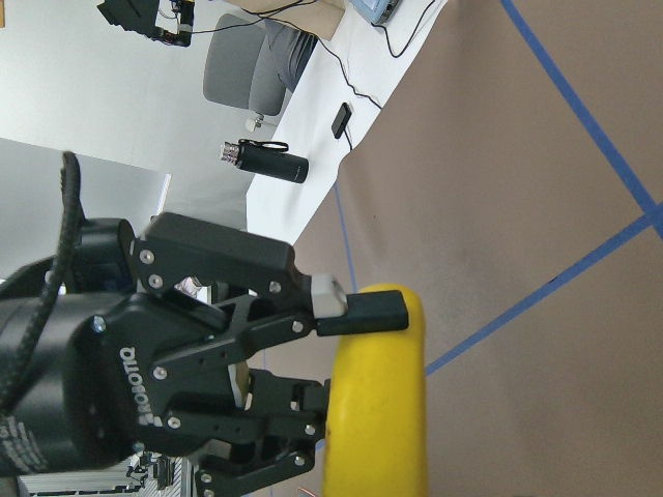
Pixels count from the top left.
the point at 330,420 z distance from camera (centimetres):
18.3
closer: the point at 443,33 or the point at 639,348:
point at 639,348
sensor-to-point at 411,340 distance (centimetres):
18.7
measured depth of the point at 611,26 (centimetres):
39.5
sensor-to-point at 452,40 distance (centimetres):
59.2
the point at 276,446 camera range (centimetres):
23.5
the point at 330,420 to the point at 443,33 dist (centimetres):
56.5
